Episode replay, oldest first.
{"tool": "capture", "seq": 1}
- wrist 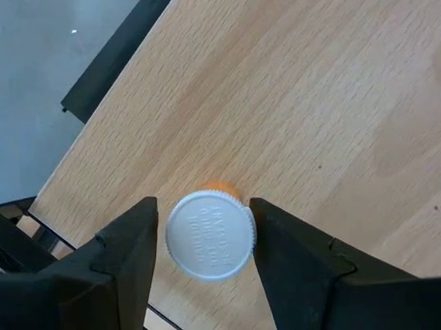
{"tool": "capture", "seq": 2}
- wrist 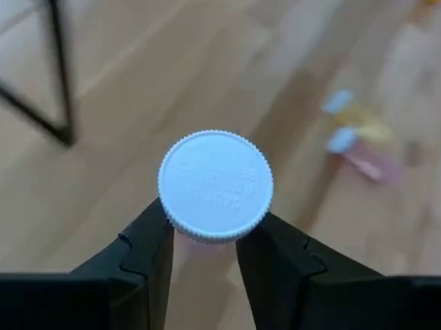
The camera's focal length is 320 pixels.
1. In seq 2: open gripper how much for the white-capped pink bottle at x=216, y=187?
1.0 in
